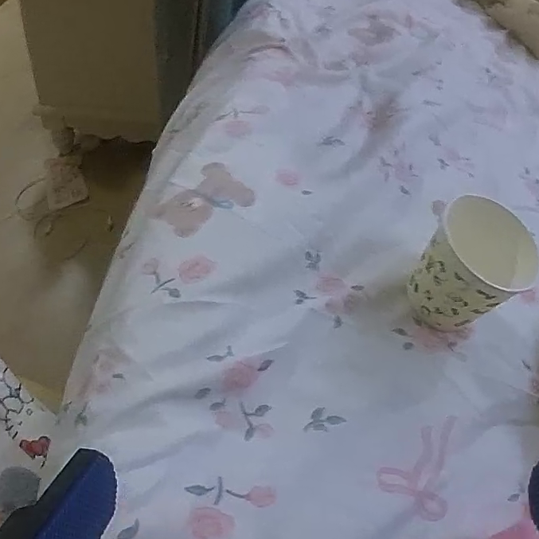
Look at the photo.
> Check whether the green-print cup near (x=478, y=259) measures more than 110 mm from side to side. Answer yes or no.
no
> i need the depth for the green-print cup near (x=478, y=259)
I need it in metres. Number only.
0.268
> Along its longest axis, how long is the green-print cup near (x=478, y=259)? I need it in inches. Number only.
3.4
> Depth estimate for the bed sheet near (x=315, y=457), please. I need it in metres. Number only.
0.251
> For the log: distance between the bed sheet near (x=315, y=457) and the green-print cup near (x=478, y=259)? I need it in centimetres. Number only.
14.2
